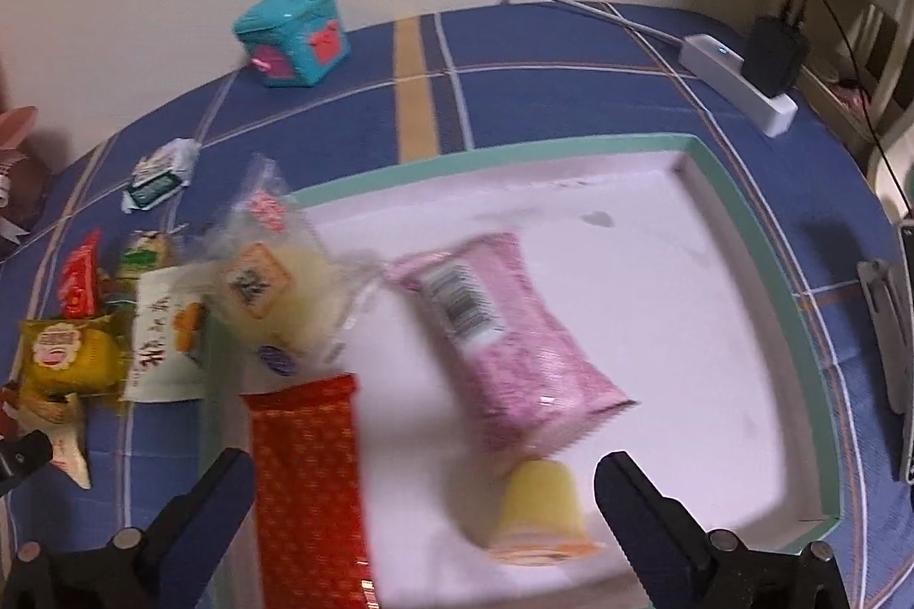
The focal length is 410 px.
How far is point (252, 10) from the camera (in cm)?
26.0
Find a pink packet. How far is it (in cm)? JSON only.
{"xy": [538, 396], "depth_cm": 14.3}
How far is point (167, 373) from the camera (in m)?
0.200
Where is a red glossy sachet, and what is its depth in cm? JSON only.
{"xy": [316, 579], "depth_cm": 15.2}
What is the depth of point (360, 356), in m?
0.198
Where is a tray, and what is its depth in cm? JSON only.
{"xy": [645, 250], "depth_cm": 19.4}
